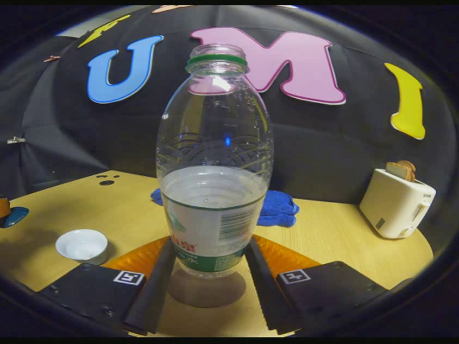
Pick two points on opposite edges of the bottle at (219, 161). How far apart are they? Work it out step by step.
Actual size ≈ 6.3 cm
Edge pixels: (156, 161), (272, 161)
Size in the image = 272 - 156 = 116 px
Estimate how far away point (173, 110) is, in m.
0.083
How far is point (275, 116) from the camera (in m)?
0.479
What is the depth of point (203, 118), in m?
0.078
